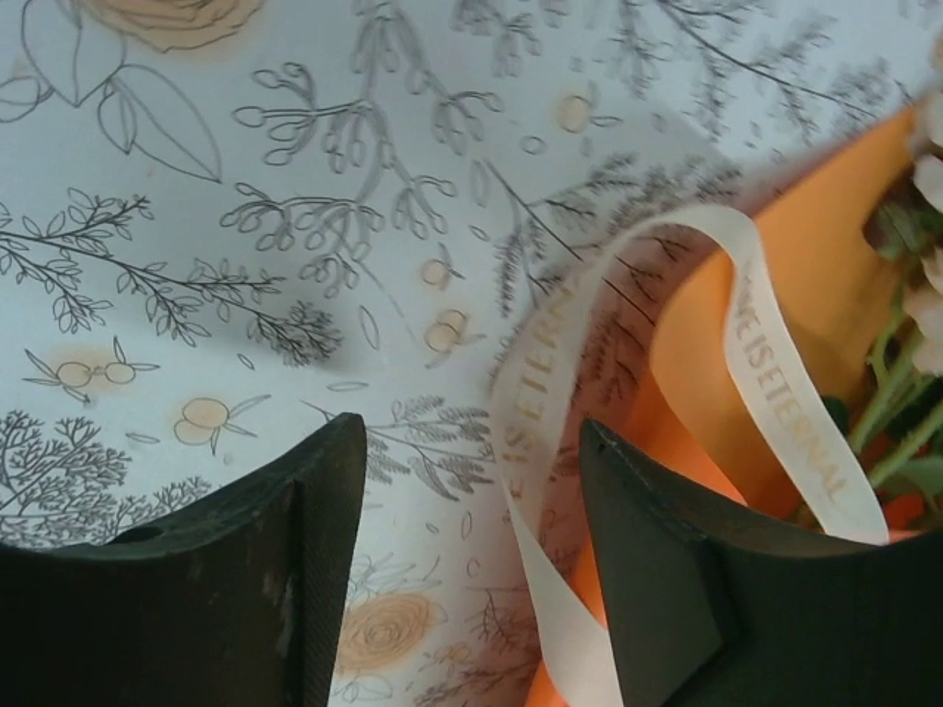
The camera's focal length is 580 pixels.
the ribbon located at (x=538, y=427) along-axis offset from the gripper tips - 26mm.
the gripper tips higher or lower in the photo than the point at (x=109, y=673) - Higher.
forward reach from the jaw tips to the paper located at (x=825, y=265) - 85mm.
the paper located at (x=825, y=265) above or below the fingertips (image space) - Above.
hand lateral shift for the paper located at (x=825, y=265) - Right 134mm.
